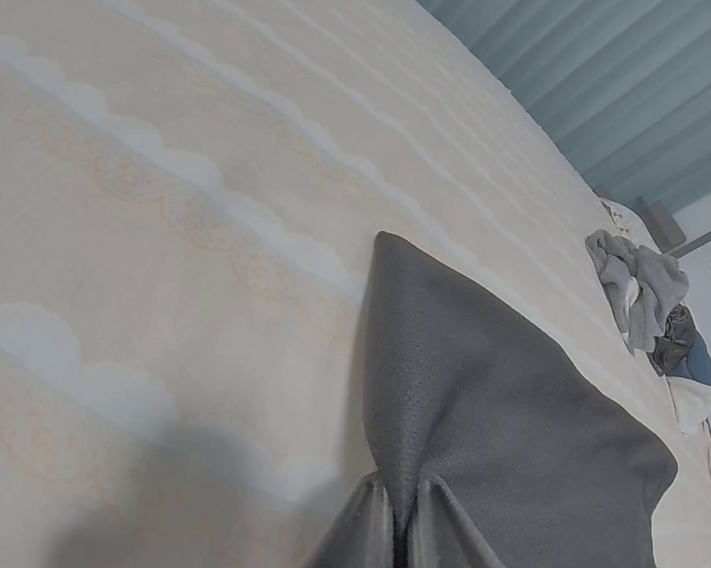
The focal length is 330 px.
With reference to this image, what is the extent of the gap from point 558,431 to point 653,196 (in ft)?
5.93

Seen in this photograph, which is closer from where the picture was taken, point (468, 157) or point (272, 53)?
point (272, 53)

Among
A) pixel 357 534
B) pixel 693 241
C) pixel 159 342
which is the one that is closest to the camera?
pixel 357 534

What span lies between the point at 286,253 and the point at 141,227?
0.167 feet

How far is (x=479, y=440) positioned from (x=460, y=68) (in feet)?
2.21

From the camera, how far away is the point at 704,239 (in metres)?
0.98

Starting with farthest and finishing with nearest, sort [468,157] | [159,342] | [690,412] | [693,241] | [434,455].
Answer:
[693,241]
[690,412]
[468,157]
[434,455]
[159,342]

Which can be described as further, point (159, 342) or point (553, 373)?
point (553, 373)

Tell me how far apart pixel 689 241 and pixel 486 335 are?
5.690 feet

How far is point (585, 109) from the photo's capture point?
113.8cm

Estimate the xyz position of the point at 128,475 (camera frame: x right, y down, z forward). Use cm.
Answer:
(-5.5, 4.3, 6.4)

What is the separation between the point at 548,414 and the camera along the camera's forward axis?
15.4cm

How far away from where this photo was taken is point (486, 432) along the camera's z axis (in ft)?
0.42

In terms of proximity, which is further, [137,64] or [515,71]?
[515,71]

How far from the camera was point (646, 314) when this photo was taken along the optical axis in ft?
1.18

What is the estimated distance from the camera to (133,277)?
89 mm

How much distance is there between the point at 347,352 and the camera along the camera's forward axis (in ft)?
0.39

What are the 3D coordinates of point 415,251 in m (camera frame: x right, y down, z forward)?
(0.027, -0.015, 0.152)

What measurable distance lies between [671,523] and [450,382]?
43.9 centimetres

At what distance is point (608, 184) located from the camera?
4.272ft

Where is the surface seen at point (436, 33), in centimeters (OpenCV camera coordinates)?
(16.8, -58.5, 65.9)

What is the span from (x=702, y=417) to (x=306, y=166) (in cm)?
80.4

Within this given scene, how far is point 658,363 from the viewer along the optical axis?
0.46m
